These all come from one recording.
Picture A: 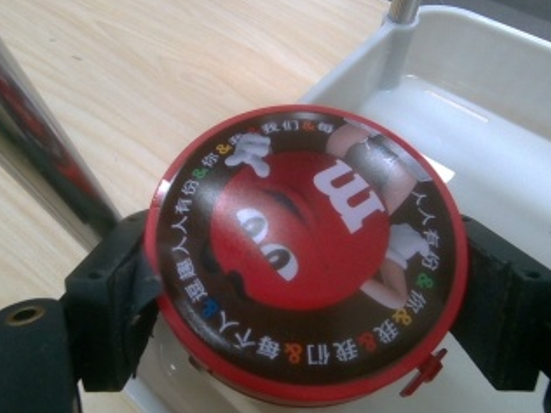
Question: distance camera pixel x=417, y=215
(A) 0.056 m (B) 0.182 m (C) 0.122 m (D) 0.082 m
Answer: (D) 0.082 m

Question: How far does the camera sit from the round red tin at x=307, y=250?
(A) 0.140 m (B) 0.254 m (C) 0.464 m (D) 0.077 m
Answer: (D) 0.077 m

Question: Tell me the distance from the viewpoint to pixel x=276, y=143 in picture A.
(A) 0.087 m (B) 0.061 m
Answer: (A) 0.087 m

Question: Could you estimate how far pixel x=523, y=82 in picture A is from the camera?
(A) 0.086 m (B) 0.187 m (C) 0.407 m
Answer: (B) 0.187 m

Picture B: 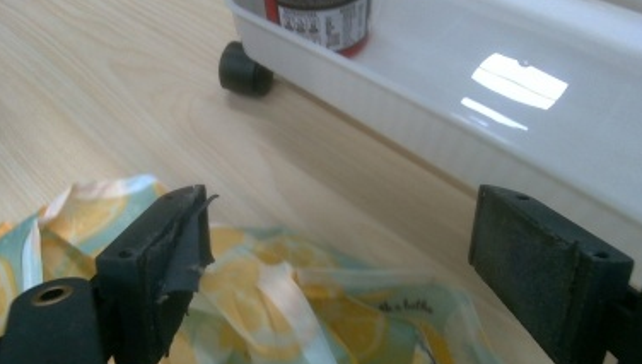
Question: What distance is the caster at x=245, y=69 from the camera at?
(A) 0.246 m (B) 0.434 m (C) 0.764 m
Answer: (A) 0.246 m

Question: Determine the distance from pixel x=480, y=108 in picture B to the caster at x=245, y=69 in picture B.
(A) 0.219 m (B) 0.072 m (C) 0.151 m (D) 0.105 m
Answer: (C) 0.151 m

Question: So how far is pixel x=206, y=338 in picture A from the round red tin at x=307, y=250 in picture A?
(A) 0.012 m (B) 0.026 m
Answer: (B) 0.026 m

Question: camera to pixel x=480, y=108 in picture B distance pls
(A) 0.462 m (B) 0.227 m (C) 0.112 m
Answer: (B) 0.227 m

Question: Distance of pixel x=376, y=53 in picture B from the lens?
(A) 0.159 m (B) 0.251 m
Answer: (B) 0.251 m

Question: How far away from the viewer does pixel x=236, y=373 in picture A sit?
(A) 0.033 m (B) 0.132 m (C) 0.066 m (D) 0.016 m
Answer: (C) 0.066 m

